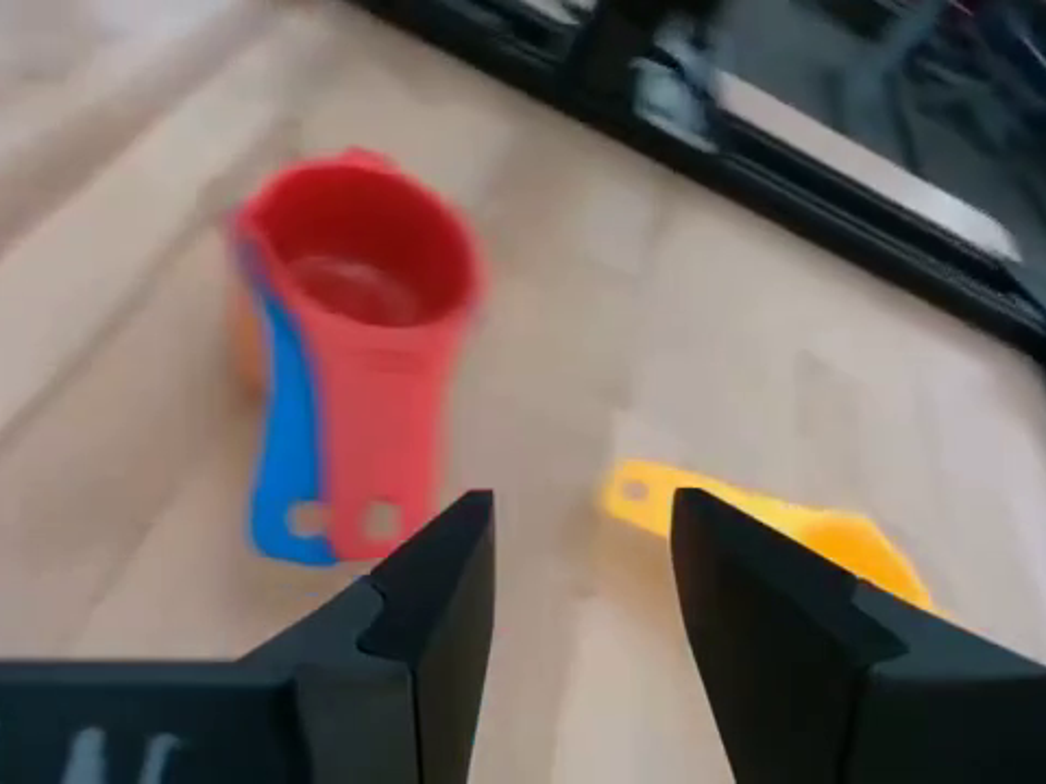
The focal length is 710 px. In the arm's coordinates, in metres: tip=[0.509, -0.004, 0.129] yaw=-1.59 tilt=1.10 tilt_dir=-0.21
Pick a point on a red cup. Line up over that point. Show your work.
Red cup: pixel (354, 271)
Spot straight below the gripper: (388, 730)
Gap right in the image ≈ -0.039 m
Gap up in the image ≈ 0.148 m
Image right, in the arm's axes = (cos(yaw), sin(yaw)) = (cos(-1.59), sin(-1.59)) = (-0.019, -1.000)
Image up, in the arm's axes = (-sin(yaw), cos(yaw)) = (1.000, -0.019)
Move = gap right × image right + gap up × image up = -0.039 × (-0.019, -1.000) + 0.148 × (1.000, -0.019) = (0.149, 0.036) m
Target = tip + move = (0.509, -0.004) + (0.149, 0.036) = (0.658, 0.032) m
Distance to move = √(0.149² + 0.036²) = 0.153 m
Lined up before the move (within 0.02 m)? 0.153 ≥ 0.02, so no
